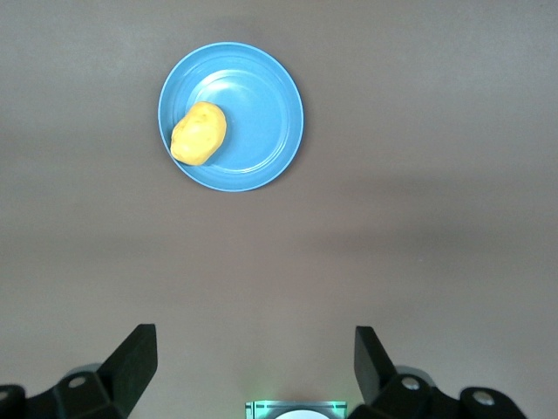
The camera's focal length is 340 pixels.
Lining my fingers up with the plate near (x=235, y=76) takes a sideways move of 4.9 cm left.
The end effector reaches the potato near (x=198, y=134) with its fingertips after moving 9.5 cm left, 12.6 cm up and 29.8 cm forward.
The forward offset of the plate near (x=235, y=76) from the gripper's fingertips along the approach axis is 32.8 cm.
In the end effector frame, the vertical misalignment between the approach axis and the plate near (x=235, y=76) is 20.9 cm up.
